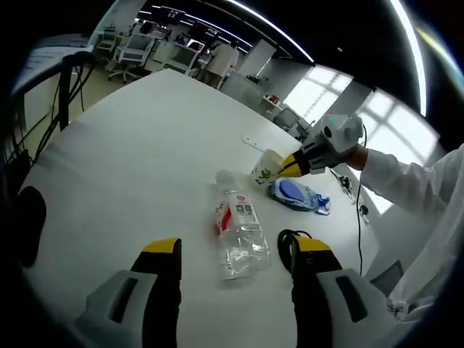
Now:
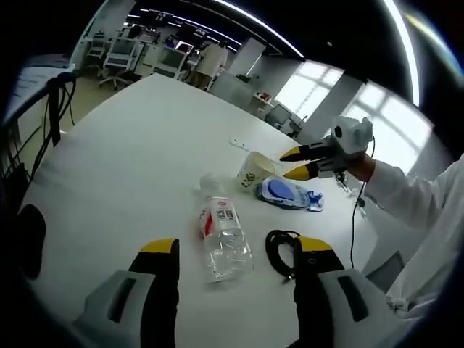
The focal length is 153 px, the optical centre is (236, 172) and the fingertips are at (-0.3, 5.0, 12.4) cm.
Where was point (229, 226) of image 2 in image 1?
[247, 221]
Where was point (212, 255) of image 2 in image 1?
[228, 251]
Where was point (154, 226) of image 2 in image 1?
[166, 219]
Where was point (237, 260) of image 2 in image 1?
[254, 256]
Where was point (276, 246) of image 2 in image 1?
[288, 245]
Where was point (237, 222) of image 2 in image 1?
[255, 218]
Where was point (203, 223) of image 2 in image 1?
[220, 217]
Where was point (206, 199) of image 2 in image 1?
[224, 193]
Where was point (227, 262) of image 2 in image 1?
[243, 259]
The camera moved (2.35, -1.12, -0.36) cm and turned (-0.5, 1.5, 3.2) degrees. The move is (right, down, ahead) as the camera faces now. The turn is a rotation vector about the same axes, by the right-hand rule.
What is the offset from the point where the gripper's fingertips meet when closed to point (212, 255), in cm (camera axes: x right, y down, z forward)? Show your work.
Match in image 1: (228, 251)
Lens distortion: too large to triangulate
Depth ≈ 18.4 cm
Right of the camera ≈ -3.3 cm
Down from the camera ≈ 11.3 cm
Offset = (right, down, depth) - fingertips = (-3.3, 11.3, 18.4) - (-0.3, 5.0, 12.4) = (-3.0, 6.3, 6.0) cm
Between the fingers? no
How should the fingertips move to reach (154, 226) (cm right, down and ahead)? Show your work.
Match in image 1: (166, 219)
Lens distortion: too large to triangulate
Depth ≈ 18.6 cm
Right of the camera ≈ -11.8 cm
Down from the camera ≈ 7.7 cm
Offset = (right, down, depth) - fingertips = (-11.8, 7.7, 18.6) - (-0.3, 5.0, 12.4) = (-11.5, 2.7, 6.2) cm
Between the fingers? no
